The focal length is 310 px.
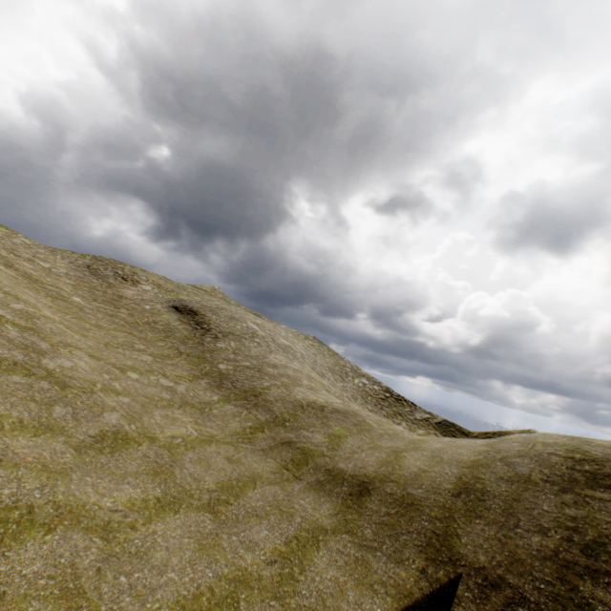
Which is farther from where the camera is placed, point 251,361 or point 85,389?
point 251,361

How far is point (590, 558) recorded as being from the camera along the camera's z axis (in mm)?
8492

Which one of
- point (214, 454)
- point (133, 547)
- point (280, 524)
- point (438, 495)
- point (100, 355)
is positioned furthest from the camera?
point (100, 355)

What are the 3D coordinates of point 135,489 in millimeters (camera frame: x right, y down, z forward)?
(-4938, 5325, 8852)

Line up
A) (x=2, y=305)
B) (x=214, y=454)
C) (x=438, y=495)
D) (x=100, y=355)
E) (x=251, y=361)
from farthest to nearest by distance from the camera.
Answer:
(x=251, y=361) → (x=100, y=355) → (x=2, y=305) → (x=214, y=454) → (x=438, y=495)

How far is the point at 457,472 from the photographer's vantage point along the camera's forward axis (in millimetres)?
12227

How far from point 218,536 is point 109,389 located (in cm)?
771

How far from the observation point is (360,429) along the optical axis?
16.8 meters

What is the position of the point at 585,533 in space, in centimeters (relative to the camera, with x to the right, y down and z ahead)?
(836, 680, 912)

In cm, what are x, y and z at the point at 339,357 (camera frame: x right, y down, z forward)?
(508, 779, 4575)

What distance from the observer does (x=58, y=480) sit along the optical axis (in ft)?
24.9

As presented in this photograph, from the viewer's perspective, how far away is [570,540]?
8.97 meters

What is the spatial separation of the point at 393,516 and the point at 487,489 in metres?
3.74

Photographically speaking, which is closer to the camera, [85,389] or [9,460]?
[9,460]

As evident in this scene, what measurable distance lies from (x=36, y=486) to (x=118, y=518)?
2.03 m

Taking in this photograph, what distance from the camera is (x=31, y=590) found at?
17.8ft

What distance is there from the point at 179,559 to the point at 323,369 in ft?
99.1

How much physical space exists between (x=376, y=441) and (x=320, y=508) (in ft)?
18.4

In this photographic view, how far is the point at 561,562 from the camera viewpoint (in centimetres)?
848

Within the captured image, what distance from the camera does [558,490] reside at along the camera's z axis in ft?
34.9

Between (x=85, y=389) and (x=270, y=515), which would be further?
(x=85, y=389)

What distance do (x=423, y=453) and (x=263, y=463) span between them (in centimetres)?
720

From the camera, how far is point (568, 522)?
949 centimetres
